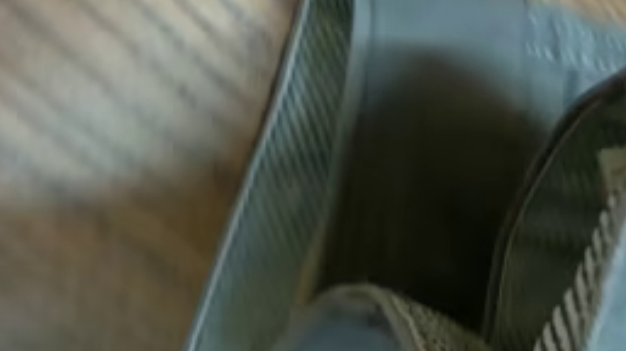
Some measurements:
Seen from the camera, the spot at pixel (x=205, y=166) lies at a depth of 17 centimeters.
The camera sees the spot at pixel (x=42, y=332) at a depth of 16 centimeters.
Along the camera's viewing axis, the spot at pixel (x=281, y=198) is 17 centimeters out.
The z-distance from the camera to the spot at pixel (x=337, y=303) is 17 centimeters.
